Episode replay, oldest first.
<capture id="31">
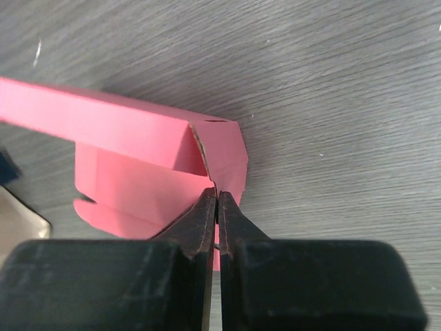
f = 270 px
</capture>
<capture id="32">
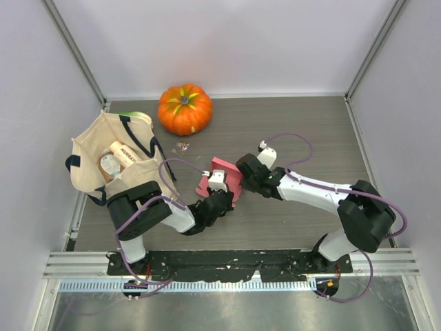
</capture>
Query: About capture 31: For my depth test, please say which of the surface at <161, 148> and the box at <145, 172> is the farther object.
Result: box at <145, 172>
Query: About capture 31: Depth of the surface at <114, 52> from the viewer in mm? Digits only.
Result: 218
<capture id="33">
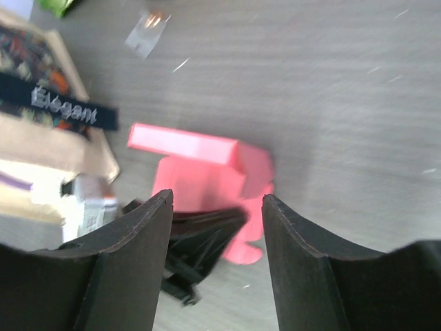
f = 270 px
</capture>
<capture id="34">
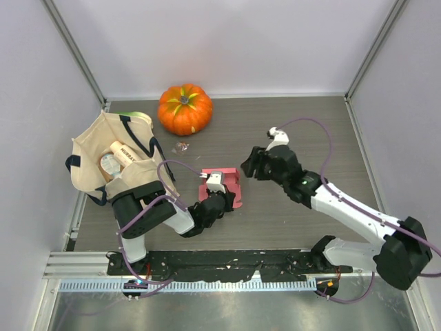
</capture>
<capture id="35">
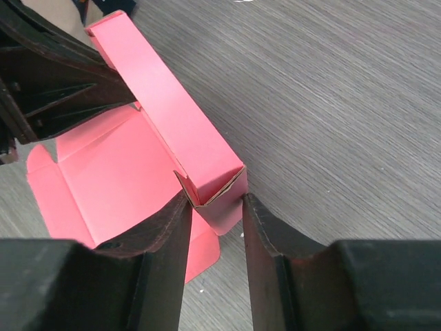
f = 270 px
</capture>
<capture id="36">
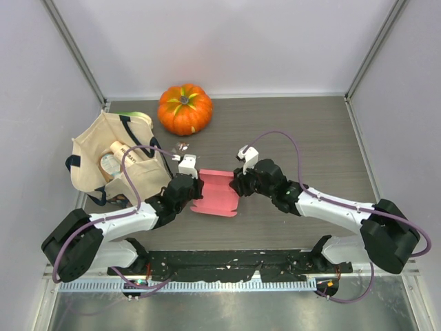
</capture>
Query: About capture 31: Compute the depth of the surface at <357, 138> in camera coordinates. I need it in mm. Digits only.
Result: 168
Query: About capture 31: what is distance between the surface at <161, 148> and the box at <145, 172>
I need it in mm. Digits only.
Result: 114
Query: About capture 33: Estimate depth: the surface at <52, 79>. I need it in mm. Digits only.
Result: 371
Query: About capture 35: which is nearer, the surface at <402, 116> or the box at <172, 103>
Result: box at <172, 103>
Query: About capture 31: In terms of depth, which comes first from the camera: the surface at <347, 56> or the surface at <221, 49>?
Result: surface at <347, 56>
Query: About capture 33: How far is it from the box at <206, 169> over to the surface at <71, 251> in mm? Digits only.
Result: 268
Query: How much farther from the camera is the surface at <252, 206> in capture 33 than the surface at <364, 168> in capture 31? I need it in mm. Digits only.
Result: 130
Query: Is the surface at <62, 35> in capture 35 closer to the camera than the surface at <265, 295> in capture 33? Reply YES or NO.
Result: YES
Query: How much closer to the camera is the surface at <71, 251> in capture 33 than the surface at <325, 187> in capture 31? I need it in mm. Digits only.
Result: 117
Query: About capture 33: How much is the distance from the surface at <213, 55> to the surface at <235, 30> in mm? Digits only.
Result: 40
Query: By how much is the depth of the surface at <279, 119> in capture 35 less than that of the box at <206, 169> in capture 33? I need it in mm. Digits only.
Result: 78
